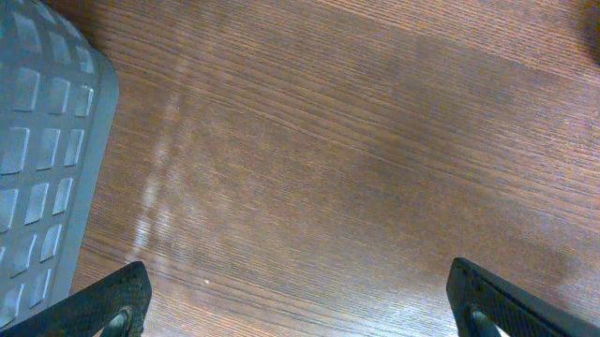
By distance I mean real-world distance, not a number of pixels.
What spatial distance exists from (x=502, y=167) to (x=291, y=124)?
0.571 ft

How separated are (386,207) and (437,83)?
0.108 metres

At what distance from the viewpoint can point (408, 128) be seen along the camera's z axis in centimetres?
24.7

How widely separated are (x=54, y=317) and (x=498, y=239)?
0.929ft

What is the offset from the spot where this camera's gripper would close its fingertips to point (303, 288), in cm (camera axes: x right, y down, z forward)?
(0.3, 7.0, 16.8)

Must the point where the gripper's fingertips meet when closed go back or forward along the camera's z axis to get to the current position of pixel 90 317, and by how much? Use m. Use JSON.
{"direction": "back", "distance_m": 0.026}

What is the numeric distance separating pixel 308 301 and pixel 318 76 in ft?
0.630

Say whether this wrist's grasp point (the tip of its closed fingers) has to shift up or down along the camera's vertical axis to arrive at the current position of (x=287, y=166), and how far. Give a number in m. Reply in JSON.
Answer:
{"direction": "up", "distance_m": 0.036}

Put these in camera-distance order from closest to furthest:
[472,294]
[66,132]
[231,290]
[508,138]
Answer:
[472,294] < [66,132] < [508,138] < [231,290]

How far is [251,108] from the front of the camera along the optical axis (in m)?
0.255

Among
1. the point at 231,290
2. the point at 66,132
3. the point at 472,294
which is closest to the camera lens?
the point at 472,294

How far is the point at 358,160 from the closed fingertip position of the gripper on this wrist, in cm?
16.9

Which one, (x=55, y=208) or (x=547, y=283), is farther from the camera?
(x=547, y=283)

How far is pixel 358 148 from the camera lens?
0.251 metres

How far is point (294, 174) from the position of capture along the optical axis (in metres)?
0.257

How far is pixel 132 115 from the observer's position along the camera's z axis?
0.865ft

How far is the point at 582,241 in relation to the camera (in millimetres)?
242

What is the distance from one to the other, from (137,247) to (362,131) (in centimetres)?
22.3

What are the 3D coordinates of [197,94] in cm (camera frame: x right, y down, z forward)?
(-8.8, -6.4, 25.8)

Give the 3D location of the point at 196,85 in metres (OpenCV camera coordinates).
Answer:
(-0.088, -0.071, 0.258)

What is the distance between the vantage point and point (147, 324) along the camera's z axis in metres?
0.277

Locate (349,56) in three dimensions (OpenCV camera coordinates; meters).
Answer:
(0.040, -0.091, 0.246)

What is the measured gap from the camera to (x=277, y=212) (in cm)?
26.0

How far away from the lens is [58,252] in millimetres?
235

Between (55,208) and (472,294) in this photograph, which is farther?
(55,208)

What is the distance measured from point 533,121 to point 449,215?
0.325 ft

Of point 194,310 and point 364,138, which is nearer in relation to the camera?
point 364,138
